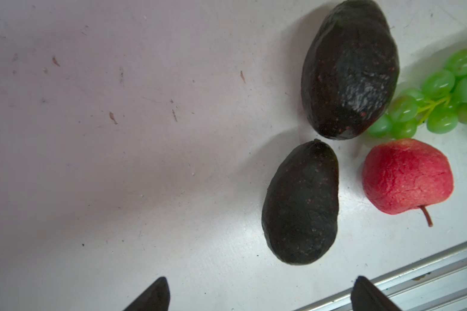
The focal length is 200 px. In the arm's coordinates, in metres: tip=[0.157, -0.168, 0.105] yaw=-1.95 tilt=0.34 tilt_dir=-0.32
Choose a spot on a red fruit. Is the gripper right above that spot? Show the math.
Red fruit: pixel (407, 175)
Where the gripper would land: (257, 220)
Error right in the picture ~ 0.101 m
Error up in the picture ~ 0.047 m
Picture right, in the arm's axes = (cos(yaw), sin(yaw)) = (cos(-1.95), sin(-1.95)) = (-0.370, -0.929)
Picture up, in the arm's axes = (-sin(yaw), cos(yaw)) = (0.929, -0.370)
Move = error right * picture right + error up * picture up = 0.101 * (-0.370, -0.929) + 0.047 * (0.929, -0.370) = (0.006, -0.111) m
Goal = tip + move = (0.157, -0.168) + (0.006, -0.111) = (0.163, -0.279) m
Length of the move = sqrt(0.006**2 + (-0.111)**2) = 0.111 m
Lined up (within 0.02 m)? 0.111 >= 0.02, so no
